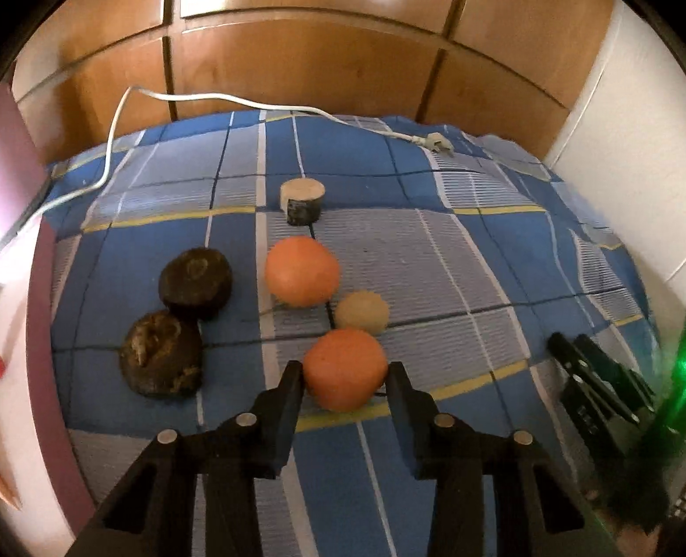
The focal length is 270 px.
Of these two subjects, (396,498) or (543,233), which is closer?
(396,498)

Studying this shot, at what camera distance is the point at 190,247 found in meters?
0.17

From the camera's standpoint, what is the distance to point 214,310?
0.14m

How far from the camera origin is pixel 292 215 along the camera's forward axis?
0.19 m

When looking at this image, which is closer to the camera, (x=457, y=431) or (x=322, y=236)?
(x=457, y=431)

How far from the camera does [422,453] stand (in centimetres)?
5.8

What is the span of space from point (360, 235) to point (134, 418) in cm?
19.4

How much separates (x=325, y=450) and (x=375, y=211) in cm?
18.2

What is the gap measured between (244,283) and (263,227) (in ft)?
0.17

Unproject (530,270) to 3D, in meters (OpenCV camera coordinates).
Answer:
(0.186, -0.011, 0.222)

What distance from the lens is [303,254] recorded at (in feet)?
0.44

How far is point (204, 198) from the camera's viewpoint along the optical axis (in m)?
0.20

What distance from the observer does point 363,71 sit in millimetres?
313

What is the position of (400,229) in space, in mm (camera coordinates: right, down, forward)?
(47, -40, 215)

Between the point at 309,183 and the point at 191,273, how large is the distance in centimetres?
10.9

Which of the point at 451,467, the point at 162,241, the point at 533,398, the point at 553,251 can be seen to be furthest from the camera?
the point at 553,251

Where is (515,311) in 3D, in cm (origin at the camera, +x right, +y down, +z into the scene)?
(13.9, 2.4, 18.5)

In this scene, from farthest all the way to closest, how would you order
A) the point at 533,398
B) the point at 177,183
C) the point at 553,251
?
1. the point at 553,251
2. the point at 177,183
3. the point at 533,398

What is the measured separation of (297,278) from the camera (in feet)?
0.43

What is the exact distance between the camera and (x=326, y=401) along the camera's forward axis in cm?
10.3

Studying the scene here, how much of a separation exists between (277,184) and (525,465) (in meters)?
0.24

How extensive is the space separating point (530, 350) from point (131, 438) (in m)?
0.27

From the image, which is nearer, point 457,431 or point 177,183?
point 457,431
